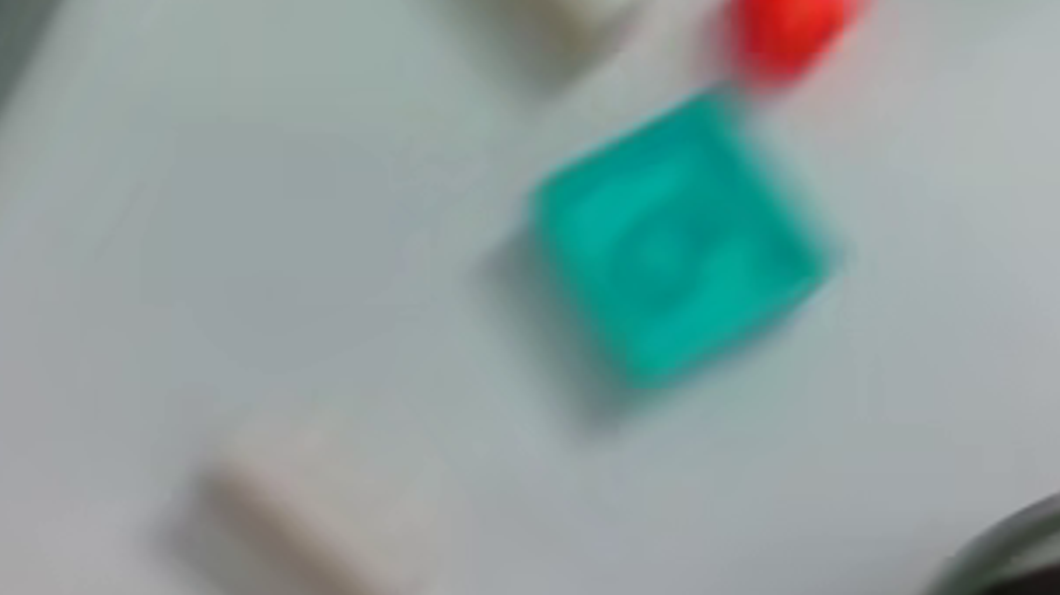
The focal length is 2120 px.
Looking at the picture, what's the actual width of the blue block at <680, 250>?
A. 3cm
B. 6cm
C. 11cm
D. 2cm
A
